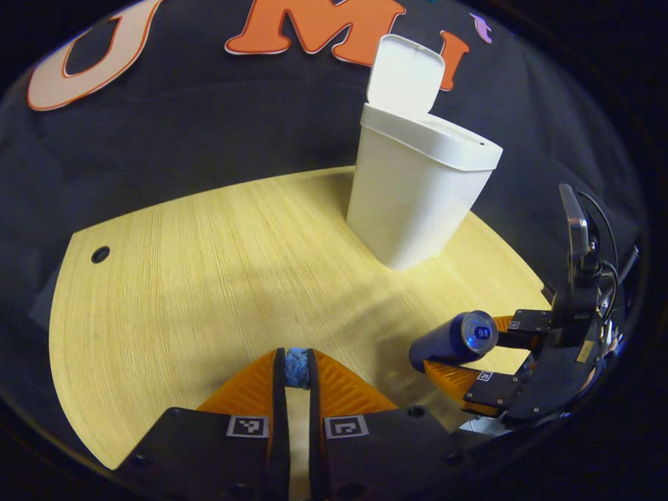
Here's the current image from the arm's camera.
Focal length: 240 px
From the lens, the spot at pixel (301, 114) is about 32 centimetres away.
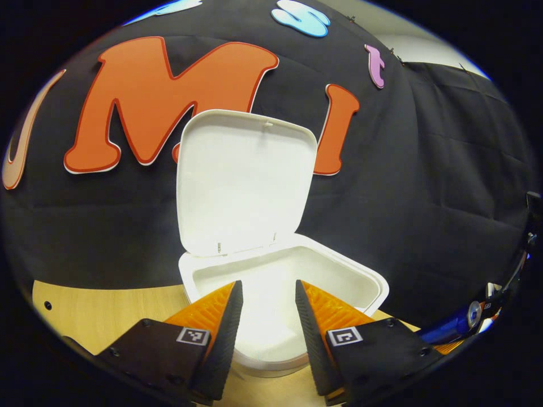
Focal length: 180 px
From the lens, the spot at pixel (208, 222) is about 8 centimetres away.
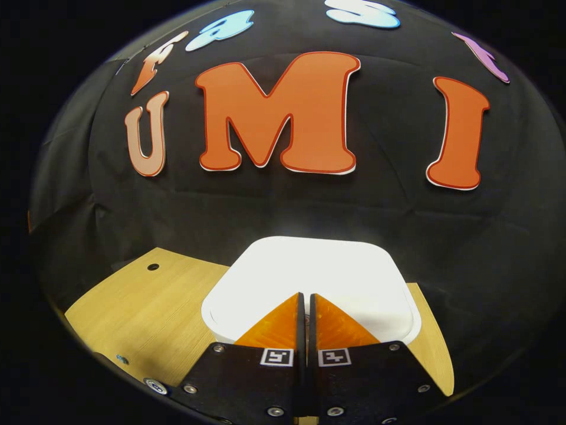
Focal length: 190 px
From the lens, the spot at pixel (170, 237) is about 64 centimetres away.
